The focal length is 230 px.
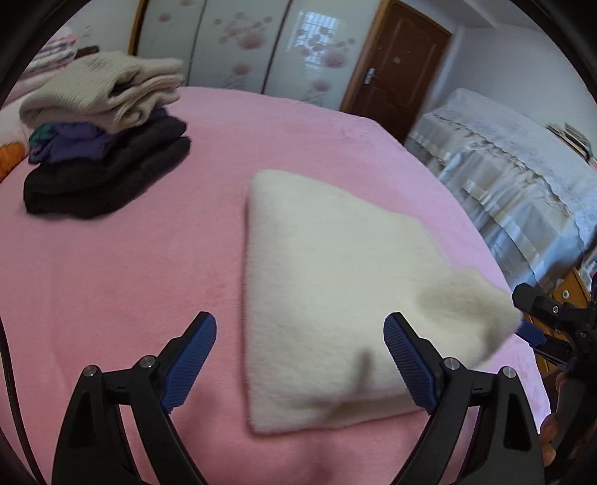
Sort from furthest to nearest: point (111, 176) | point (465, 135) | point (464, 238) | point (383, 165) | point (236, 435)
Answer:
point (465, 135)
point (383, 165)
point (464, 238)
point (111, 176)
point (236, 435)

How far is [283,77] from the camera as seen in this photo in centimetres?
161.3

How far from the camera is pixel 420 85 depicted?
78.98 inches

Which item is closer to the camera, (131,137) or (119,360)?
(119,360)

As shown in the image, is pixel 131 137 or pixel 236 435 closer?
pixel 236 435

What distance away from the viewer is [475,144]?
1003 millimetres

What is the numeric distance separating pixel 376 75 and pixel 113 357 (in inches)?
121.11

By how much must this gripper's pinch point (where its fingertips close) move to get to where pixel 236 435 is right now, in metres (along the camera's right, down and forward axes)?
(-0.054, 0.130, 0.024)

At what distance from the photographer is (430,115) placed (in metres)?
1.476

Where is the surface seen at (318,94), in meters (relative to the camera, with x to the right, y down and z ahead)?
(0.205, -1.463, 1.745)

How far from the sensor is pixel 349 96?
5.742 feet

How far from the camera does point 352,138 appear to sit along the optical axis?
0.895 m

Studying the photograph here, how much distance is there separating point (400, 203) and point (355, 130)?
64.5cm

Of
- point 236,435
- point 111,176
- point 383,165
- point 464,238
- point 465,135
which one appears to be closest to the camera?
point 236,435

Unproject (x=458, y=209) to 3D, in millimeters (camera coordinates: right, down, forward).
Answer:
(583, -159, 668)

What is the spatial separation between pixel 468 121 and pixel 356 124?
94.5 centimetres

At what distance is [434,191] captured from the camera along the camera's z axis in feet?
2.338

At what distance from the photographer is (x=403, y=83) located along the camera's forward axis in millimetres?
2016

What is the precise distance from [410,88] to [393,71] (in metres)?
0.318

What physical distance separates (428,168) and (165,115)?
162.6cm

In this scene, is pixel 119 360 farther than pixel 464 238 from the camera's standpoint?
No

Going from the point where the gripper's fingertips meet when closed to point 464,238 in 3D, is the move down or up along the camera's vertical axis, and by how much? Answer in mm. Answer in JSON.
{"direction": "up", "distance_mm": 81}

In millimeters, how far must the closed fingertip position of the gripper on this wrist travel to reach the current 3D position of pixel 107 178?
347

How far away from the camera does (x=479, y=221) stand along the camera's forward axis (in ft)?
3.113

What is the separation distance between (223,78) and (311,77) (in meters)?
0.802

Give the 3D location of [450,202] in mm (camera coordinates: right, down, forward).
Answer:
(552, -182, 680)

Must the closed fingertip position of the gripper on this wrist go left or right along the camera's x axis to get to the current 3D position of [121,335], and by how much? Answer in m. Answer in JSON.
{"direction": "left", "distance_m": 0.182}
